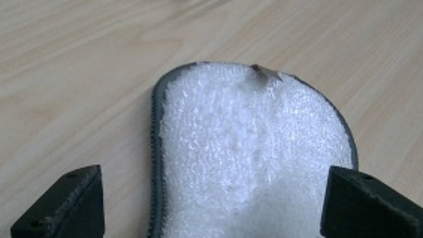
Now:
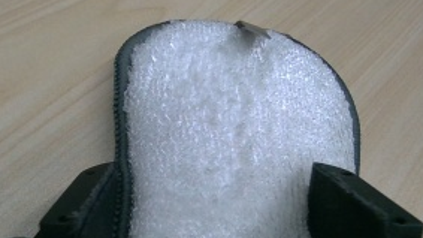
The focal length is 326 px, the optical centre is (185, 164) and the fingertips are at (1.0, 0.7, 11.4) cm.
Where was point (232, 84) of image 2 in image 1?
[250, 117]
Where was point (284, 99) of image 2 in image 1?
[293, 131]
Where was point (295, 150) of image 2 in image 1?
[302, 173]
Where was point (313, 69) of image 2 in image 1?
[317, 106]
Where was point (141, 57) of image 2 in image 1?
[174, 93]
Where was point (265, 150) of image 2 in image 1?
[277, 173]
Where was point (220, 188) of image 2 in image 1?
[240, 203]
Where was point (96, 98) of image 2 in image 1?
[128, 117]
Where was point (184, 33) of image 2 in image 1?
[209, 74]
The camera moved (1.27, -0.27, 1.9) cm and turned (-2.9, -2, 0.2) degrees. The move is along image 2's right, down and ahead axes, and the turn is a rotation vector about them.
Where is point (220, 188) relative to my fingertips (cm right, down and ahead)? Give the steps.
Match in image 1: (240, 203)
Lens distortion: small
Without the rotation = (240, 203) rotated by (2.9, 2, -0.2) degrees = (252, 186)
Disparity in x = 252 - 220 = 32 px
Pixels from centre = 252 - 185 = 67 px
Depth = (focal length * move right - pixels from centre * move ahead) / disparity = (326 * 1.27 - 67 * 1.9) / 32 = (414.02 - 127.3) / 32 = 286.72 / 32 = 9.0 cm
Right of the camera = (x - centre x) * depth / focal length = (220 - 185) * 9.0 / 326 = 1.0 cm
Down from the camera = (y - centre y) * depth / focal length = (188 - 164) * 9.0 / 326 = 0.7 cm
From the fingertips = (right, down, depth) - fingertips = (1.0, 0.7, 9.0) - (1.0, 0.7, 11.4) = (0.0, 0.0, -2.4) cm
Between the fingers? yes
